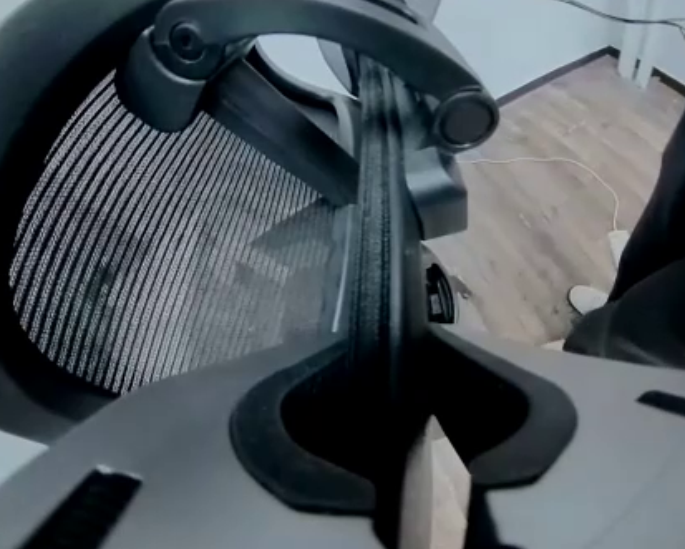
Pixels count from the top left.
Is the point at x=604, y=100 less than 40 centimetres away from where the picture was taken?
No
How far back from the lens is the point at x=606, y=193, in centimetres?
73.9 centimetres
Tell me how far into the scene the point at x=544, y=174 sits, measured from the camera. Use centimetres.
94.1 centimetres
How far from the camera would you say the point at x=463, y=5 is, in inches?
26.8 inches
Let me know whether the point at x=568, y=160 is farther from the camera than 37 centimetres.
Yes
